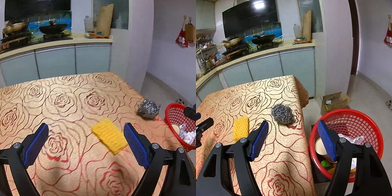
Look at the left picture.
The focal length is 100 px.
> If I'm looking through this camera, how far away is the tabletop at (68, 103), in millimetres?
I'd estimate 284 mm.
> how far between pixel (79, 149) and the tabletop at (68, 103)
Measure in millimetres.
~141 mm
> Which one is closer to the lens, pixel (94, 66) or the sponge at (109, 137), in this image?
The sponge at (109, 137) is closer to the camera.
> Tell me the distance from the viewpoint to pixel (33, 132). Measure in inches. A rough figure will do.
Close to 8 in.
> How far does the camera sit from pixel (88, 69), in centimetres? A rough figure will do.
104 cm, roughly.
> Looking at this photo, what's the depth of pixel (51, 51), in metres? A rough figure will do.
0.76 m or so.
